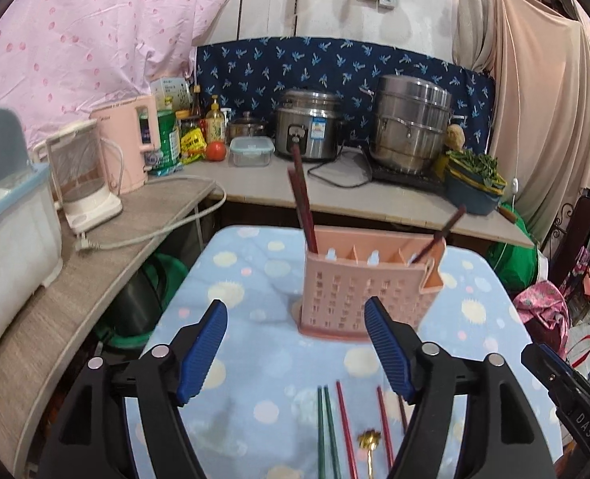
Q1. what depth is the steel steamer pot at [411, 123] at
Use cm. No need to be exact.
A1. About 62 centimeters

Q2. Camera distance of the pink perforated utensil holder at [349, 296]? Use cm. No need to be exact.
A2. About 28 centimeters

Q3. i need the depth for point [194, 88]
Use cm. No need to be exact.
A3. About 83 centimeters

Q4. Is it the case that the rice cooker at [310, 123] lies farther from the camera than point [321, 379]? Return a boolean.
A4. True

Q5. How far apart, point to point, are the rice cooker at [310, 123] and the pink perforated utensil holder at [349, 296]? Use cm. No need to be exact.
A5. About 66 centimeters

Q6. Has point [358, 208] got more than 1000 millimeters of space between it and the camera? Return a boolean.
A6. False

